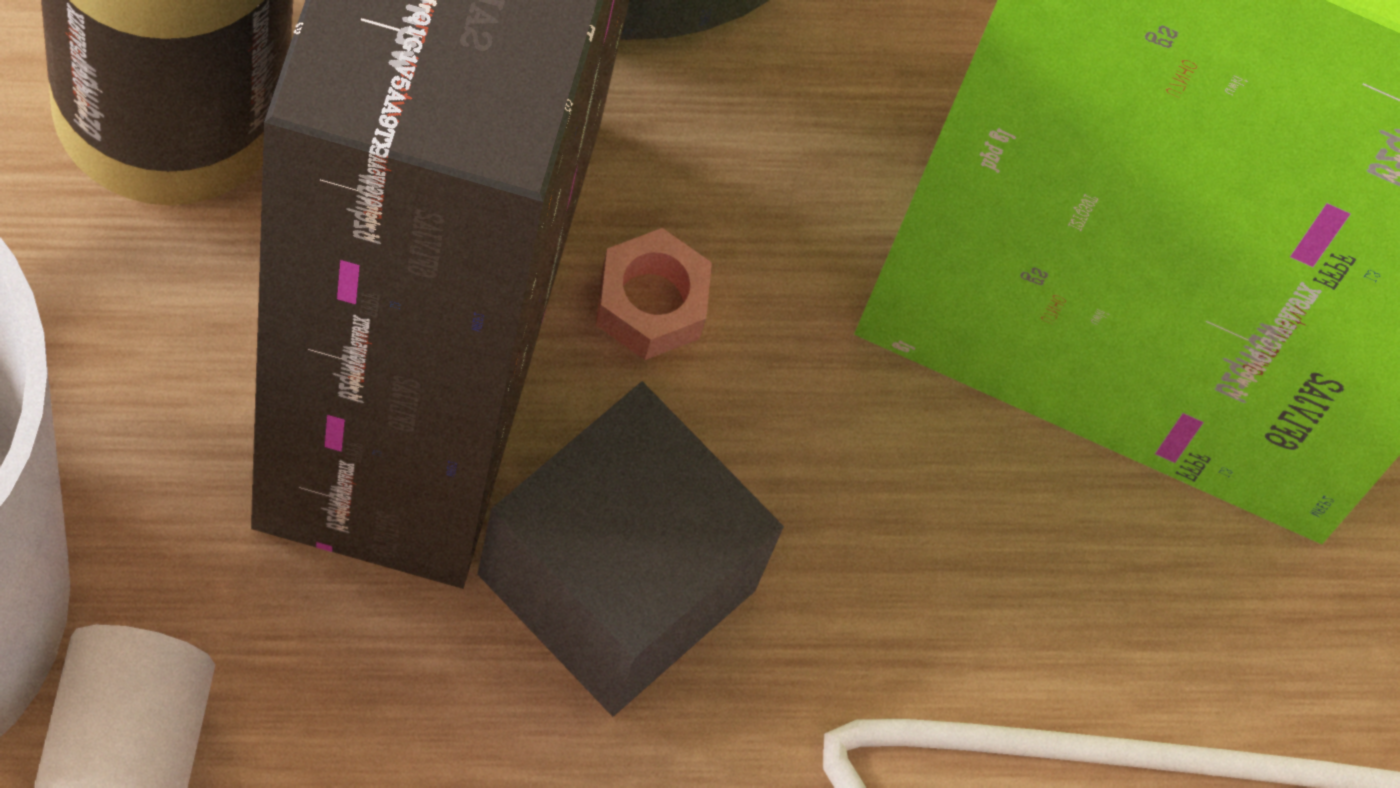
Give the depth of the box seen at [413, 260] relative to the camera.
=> 52.8 cm
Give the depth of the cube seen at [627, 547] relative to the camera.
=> 62.4 cm
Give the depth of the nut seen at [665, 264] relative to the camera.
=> 67.6 cm
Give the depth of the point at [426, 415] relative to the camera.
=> 58.2 cm
